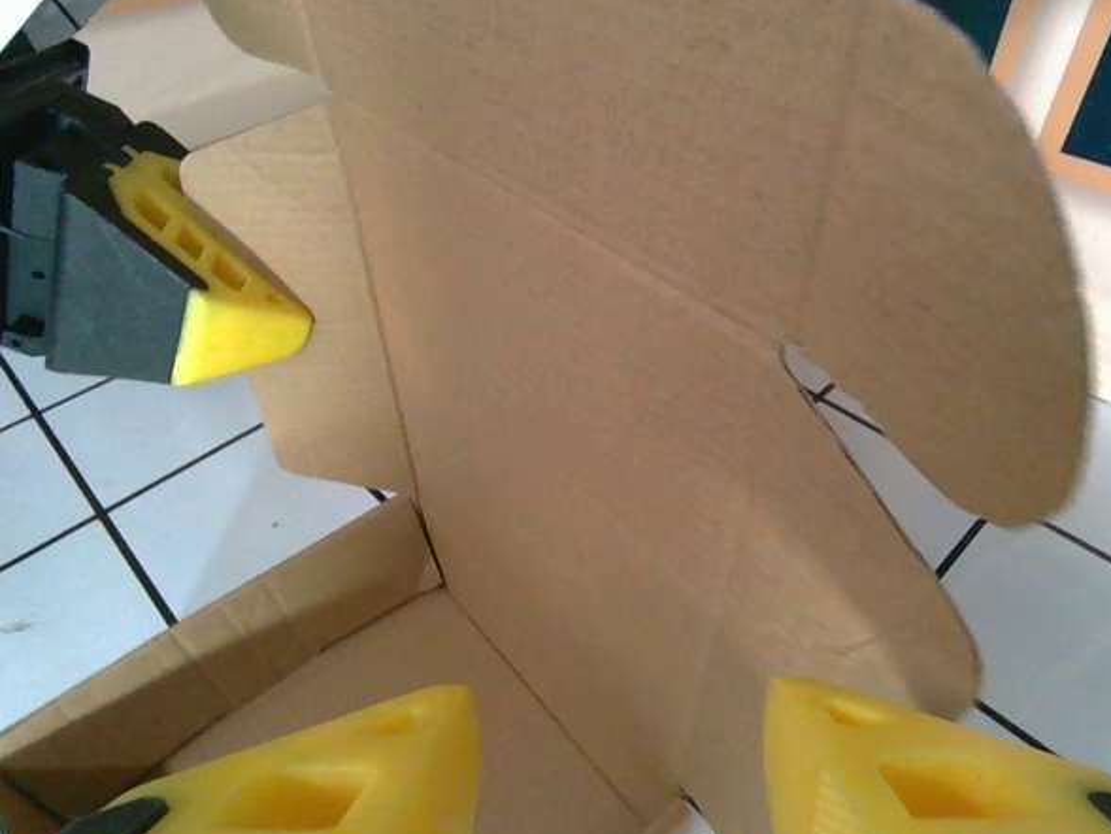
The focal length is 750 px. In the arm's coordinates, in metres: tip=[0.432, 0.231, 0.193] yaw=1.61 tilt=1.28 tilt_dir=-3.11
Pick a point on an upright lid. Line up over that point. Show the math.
Upright lid: pixel (623, 363)
Spot straight below the gripper: below the image
Error right in the image ≈ 0.003 m
Error up in the image ≈ 0.064 m
Image right, in the arm's axes = (cos(yaw), sin(yaw)) = (cos(1.61), sin(1.61)) = (-0.039, 0.999)
Image up, in the arm's axes = (-sin(yaw), cos(yaw)) = (-0.999, -0.039)
Move = error right × image right + error up × image up = 0.003 × (-0.039, 0.999) + 0.064 × (-0.999, -0.039) = (-0.064, 0.001) m
Target = tip + move = (0.432, 0.231) + (-0.064, 0.001) = (0.368, 0.232) m
Length of the move = √((-0.064)² + 0.001²) = 0.064 m
Lined up already (within 0.02 m)? 0.064 ≥ 0.02, so no
